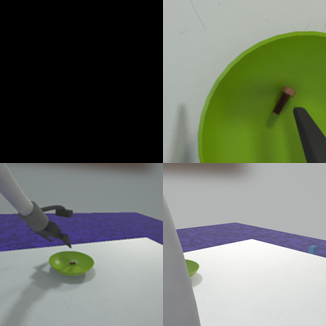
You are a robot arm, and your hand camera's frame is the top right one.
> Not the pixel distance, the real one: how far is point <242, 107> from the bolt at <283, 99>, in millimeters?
~36 mm
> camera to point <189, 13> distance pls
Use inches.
~6.9 in
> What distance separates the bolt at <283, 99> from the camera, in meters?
~0.169 m
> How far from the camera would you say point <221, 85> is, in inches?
~5.6 in
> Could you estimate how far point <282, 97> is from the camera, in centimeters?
~17.0 cm
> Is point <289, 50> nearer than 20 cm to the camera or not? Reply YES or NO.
YES
